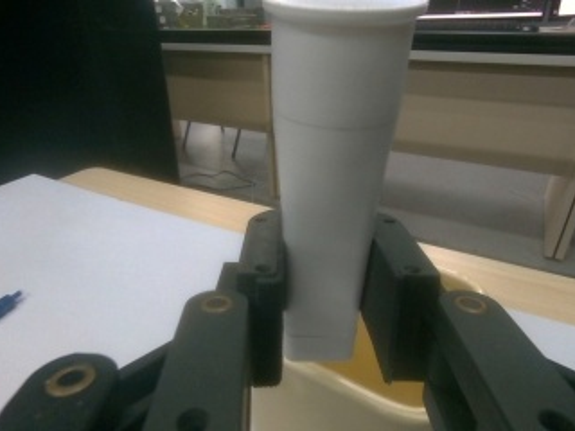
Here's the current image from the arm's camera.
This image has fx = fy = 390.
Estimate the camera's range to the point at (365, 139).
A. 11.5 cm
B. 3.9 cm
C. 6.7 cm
C. 6.7 cm

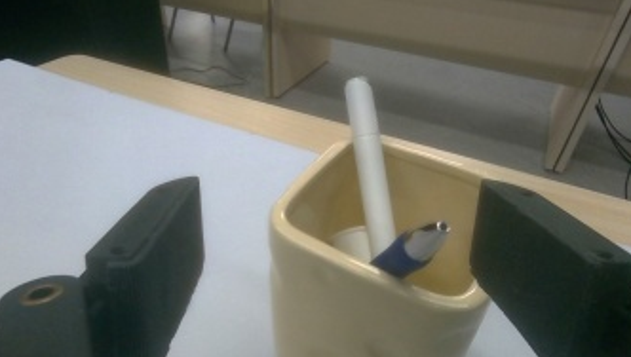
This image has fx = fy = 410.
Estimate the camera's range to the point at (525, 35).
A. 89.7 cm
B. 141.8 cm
B. 141.8 cm

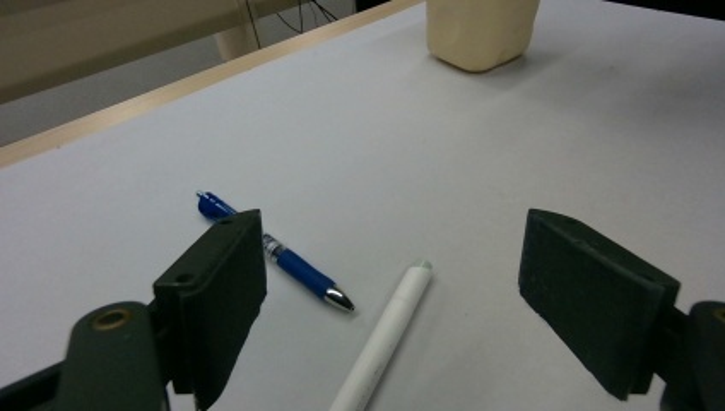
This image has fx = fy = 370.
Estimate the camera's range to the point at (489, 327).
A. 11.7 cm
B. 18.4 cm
B. 18.4 cm

